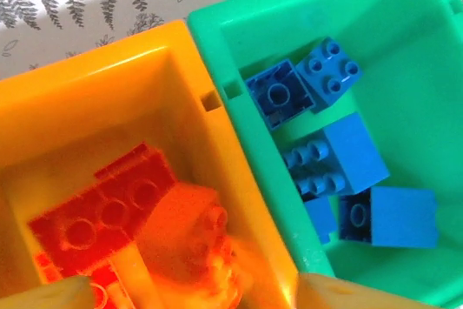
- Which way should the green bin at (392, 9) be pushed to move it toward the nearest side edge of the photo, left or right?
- Right
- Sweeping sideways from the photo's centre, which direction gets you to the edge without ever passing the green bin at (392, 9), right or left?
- Left
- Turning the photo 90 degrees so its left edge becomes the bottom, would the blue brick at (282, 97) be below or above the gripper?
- Above
